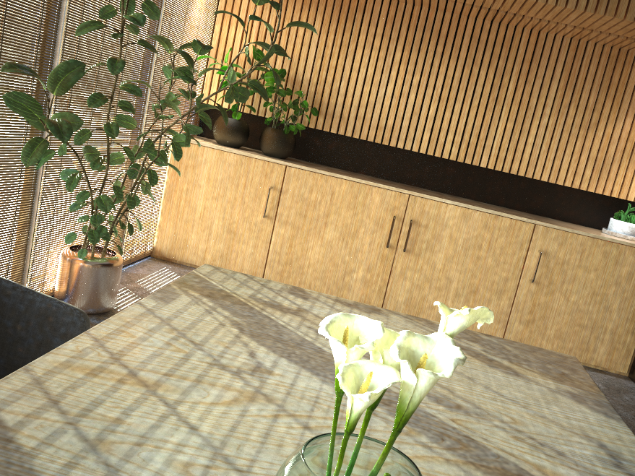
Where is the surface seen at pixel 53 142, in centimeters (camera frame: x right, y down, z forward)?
(-177, -64, 436)

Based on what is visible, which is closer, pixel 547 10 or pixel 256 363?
pixel 256 363

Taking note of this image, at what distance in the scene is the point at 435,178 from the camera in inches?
271

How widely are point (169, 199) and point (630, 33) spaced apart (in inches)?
180

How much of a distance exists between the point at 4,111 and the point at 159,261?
296cm

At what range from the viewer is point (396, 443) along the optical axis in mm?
1718

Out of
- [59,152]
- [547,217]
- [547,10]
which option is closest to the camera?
[59,152]

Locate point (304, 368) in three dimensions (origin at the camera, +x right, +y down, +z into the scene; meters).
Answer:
(-0.04, 0.43, 2.10)

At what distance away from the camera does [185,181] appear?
6471 millimetres

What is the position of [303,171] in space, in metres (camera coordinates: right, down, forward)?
(-0.13, -0.65, 6.27)

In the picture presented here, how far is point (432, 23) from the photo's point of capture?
6469mm

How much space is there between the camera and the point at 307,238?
637 centimetres

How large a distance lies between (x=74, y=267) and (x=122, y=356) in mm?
2926

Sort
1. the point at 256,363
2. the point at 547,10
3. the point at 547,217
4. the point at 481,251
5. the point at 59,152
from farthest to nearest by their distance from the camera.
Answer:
1. the point at 547,217
2. the point at 481,251
3. the point at 547,10
4. the point at 59,152
5. the point at 256,363

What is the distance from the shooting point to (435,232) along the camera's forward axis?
20.2ft

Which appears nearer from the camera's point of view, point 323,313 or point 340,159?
point 323,313

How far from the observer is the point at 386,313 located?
9.76 ft

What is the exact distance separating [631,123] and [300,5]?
11.6 ft

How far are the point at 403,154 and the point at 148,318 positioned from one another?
5036mm

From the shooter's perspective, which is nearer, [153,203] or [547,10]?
[547,10]

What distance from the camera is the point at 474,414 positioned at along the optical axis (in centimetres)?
203

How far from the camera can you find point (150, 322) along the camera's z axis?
7.27 ft

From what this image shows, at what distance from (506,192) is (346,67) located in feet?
7.06
